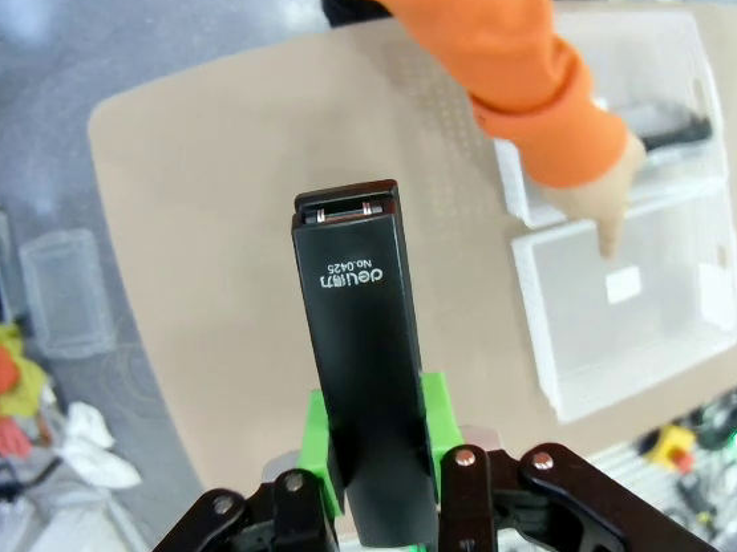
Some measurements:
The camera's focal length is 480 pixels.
Input: How far does the camera sit from pixel (361, 384) (centimetres)? Roughly is fine. Number only.
Output: 13
Input: Compare pixel (263, 63) with pixel (64, 126): which one is closer to the camera?
Output: pixel (263, 63)
Input: For this image, determine the depth of pixel (290, 511). Report lengths in centimetres. Roughly is fine. Number only.
Output: 9
Input: Find the depth of pixel (73, 402). Report lengths in centimetres. Roughly is fine. Number only.
Output: 132
Input: Pixel (430, 134): more than 100 cm from the lens or not?
Output: Nope.
Input: What's the distance to pixel (179, 413) from the camera position (centimetres)? Roughly is fine. Number only.
Output: 50
Input: For the log: distance between pixel (263, 63) and pixel (64, 126) (centimetres)? Roughly is fine. Number only.
Output: 109
Input: Calculate the distance from pixel (361, 384) to pixel (290, 511). Report lengths in centimetres. Roughly is fine. Number only.
Output: 5
